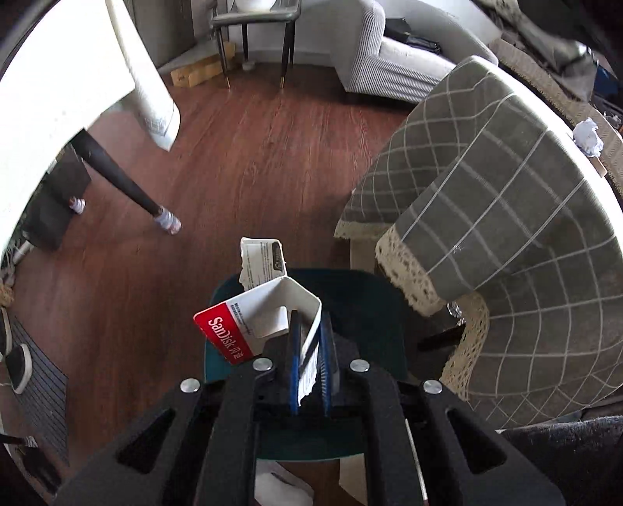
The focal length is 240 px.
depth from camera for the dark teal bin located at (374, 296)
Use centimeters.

Approximately 28.8 cm.

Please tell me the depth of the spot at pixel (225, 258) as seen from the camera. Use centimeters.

About 58.2 cm.

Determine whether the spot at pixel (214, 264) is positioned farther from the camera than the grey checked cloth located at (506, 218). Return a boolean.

true

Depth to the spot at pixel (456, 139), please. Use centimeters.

Maybe 21.7 cm.

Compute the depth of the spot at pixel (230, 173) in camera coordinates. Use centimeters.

It's roughly 70.5 cm from the lens.

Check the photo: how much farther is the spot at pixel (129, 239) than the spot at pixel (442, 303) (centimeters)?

39.0 cm, approximately.

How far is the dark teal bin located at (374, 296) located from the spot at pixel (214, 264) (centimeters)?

43.0 cm or so.

